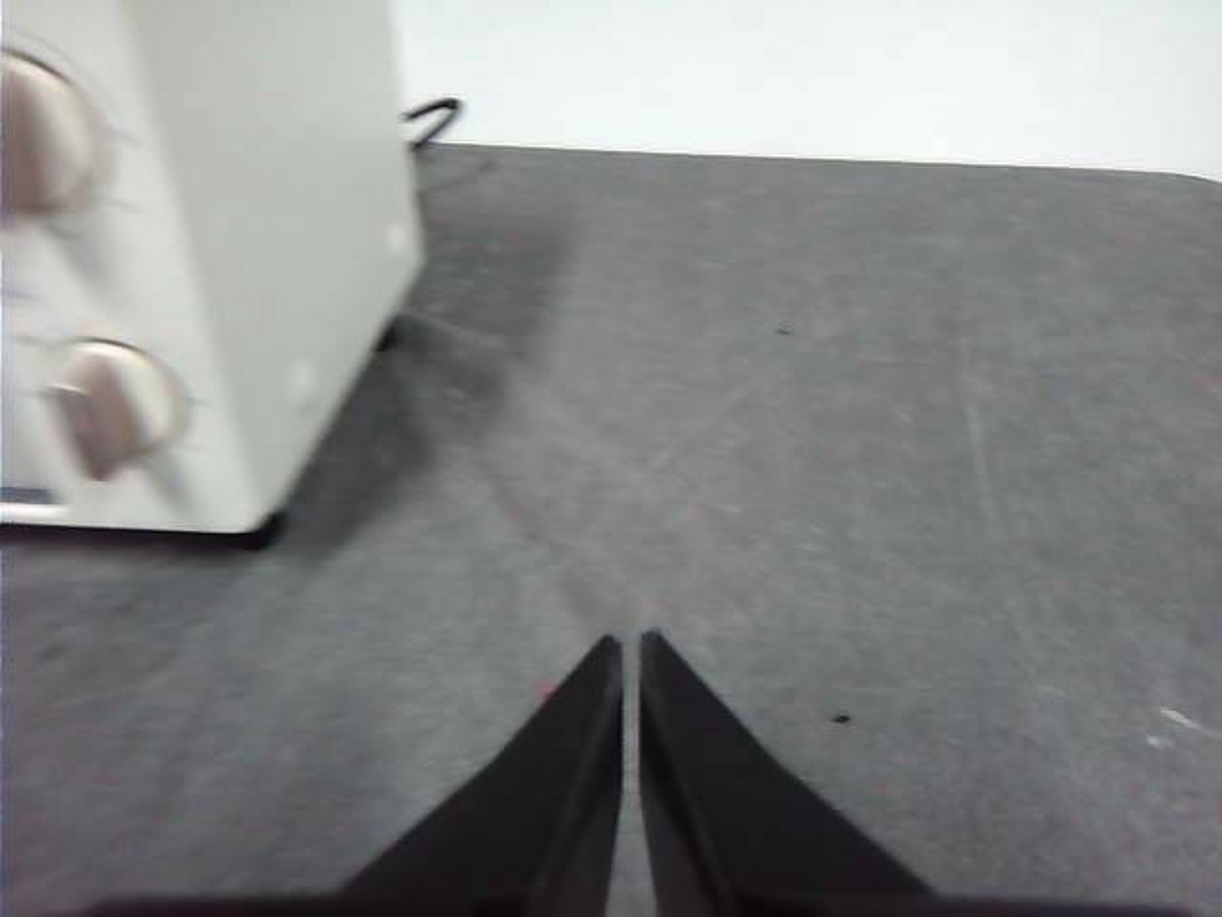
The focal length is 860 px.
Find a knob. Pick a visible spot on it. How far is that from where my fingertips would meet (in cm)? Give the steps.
Where the fingertips would meet: pixel (633, 662), depth ≈ 12.3 cm
Knob: pixel (117, 400), depth ≈ 23.5 cm
Ahead = object depth - fingertip depth = 23.5 - 12.3 = 11.2 cm
Right of the fingertips ≈ -13.9 cm
Down from the fingertips ≈ -4.5 cm
Total distance = sqrt(ahead^2 + right^2 + down^2) = sqrt(11.2^2 + (-13.9)^2 + (-4.5)^2) = 18.4 cm
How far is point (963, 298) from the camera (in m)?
0.485
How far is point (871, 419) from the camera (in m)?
0.383
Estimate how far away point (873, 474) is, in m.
0.350
